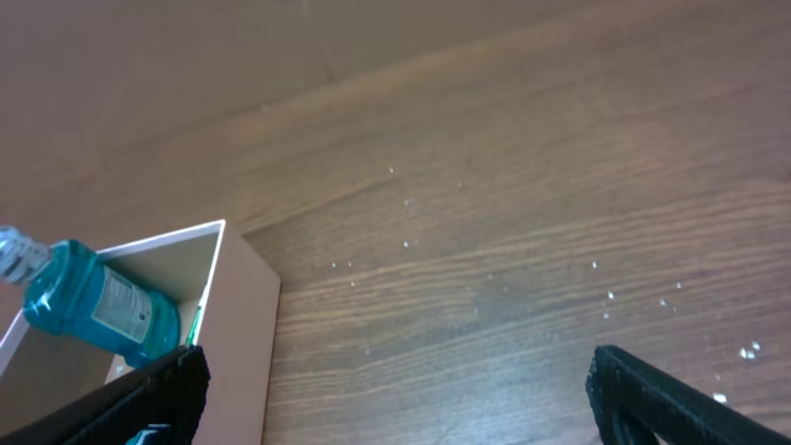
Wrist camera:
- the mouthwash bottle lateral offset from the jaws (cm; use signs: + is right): -24.7
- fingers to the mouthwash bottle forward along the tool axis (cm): 19.0
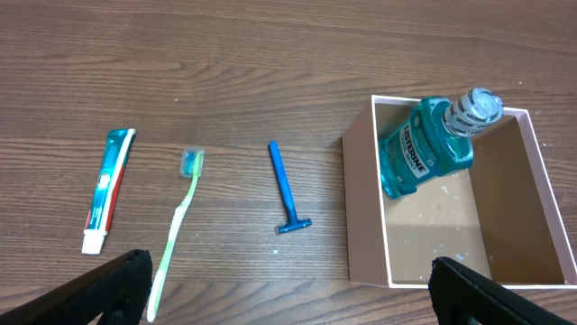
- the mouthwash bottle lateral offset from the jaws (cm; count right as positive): 12.5
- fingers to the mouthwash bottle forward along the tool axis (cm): 17.3
